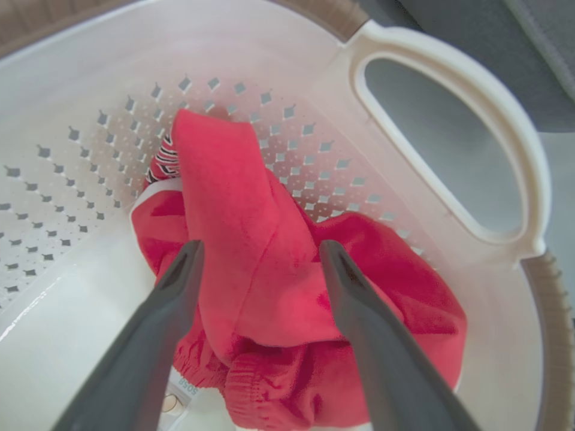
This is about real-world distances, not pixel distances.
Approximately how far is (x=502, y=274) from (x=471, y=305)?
25 mm

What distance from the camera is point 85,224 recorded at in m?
0.168

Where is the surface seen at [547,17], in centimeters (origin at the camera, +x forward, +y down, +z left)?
(20.7, -14.4, -19.0)

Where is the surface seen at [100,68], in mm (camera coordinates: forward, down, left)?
(90, -49, 62)

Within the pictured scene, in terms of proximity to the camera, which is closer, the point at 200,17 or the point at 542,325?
the point at 200,17

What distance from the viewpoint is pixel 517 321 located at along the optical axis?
0.120 meters

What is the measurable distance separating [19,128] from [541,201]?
167 mm

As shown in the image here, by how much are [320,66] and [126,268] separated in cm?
17.5

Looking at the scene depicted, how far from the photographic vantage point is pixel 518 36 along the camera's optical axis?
0.226 meters

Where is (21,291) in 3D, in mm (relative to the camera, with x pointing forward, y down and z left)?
(159, 45, 156)

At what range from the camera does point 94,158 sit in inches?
5.05

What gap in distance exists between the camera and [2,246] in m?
0.127

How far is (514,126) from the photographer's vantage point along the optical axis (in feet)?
0.266

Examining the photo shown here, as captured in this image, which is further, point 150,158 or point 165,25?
point 150,158

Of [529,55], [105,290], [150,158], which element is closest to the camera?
[150,158]

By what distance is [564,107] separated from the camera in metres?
0.248

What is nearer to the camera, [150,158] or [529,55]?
[150,158]

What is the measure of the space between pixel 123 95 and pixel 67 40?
3.3 cm

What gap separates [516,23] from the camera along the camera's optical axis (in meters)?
0.220

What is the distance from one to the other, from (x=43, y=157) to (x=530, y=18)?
0.322 m

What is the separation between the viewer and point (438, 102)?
1.125ft

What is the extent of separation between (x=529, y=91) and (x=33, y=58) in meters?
0.336

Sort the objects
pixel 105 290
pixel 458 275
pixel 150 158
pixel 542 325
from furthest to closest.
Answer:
pixel 105 290 → pixel 150 158 → pixel 458 275 → pixel 542 325
